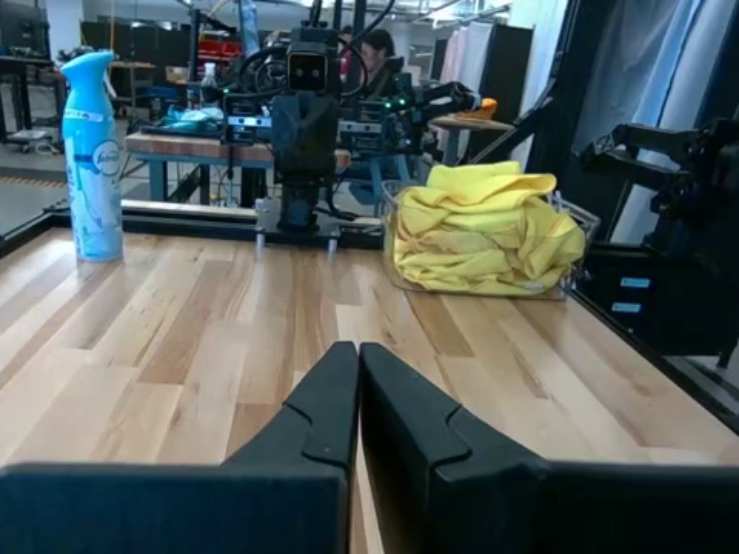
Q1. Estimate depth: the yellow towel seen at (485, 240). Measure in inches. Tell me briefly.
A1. In camera coordinates, the yellow towel seen at (485, 240) has a depth of 23.6 inches.

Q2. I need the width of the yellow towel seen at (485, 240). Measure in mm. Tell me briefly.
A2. The physical width of the yellow towel seen at (485, 240) comes out to 159 millimetres.

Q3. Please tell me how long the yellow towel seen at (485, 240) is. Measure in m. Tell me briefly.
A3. Measured end to end, the yellow towel seen at (485, 240) is approximately 0.223 metres.

